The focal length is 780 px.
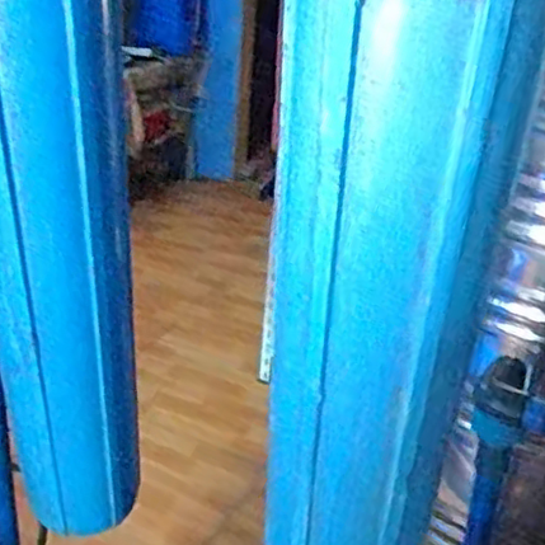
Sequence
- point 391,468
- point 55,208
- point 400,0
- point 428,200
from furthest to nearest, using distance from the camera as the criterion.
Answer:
1. point 55,208
2. point 391,468
3. point 428,200
4. point 400,0

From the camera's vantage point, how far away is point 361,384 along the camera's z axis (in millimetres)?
428

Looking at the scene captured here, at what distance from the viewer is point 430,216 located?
1.211ft

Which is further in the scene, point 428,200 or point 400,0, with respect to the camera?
point 428,200

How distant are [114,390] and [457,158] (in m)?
0.360

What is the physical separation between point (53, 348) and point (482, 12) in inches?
14.96

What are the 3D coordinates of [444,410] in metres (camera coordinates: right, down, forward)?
(0.095, 0.078, 0.455)

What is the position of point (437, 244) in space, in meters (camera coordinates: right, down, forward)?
(0.076, -0.013, 0.376)

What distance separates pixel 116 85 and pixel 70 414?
0.834ft

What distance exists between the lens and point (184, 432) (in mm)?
2349

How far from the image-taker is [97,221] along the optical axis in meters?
0.527

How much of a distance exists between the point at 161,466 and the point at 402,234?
1900 mm

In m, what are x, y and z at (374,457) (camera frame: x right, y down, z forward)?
(0.056, 0.105, 0.453)

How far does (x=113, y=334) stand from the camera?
58.8 centimetres

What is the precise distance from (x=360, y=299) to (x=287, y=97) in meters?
0.108

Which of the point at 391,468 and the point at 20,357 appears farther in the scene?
the point at 20,357

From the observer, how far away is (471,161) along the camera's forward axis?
0.352m

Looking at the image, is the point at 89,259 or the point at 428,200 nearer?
the point at 428,200

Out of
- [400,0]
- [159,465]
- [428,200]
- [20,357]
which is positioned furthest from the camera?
[159,465]

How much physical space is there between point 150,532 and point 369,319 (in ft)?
5.694

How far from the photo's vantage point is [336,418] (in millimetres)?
443

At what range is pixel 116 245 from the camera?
555 millimetres

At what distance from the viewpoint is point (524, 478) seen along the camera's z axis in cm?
142.0
